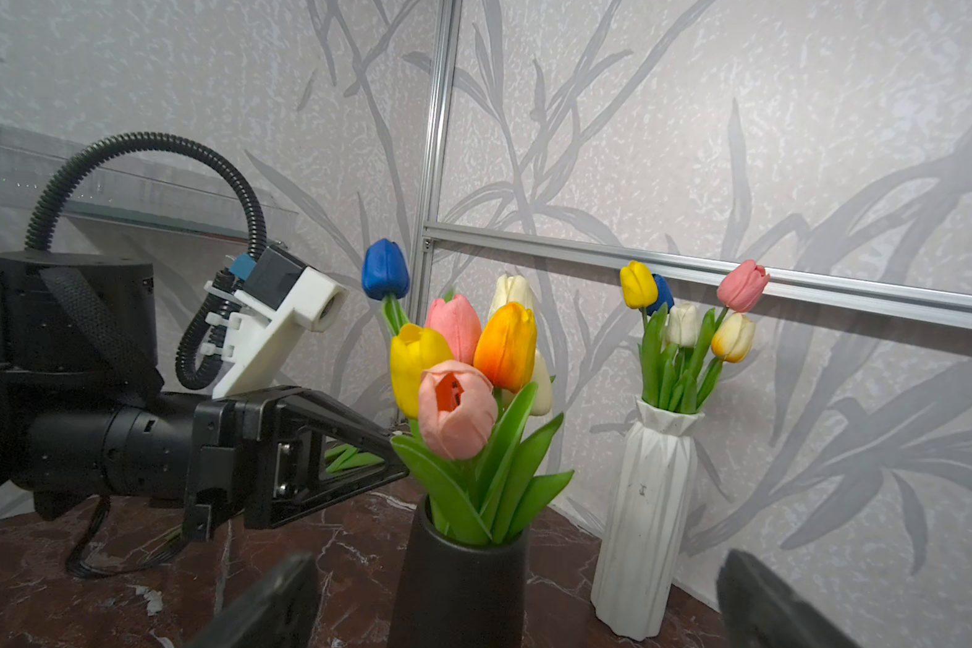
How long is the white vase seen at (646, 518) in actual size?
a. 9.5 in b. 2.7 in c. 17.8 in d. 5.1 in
a. 9.5 in
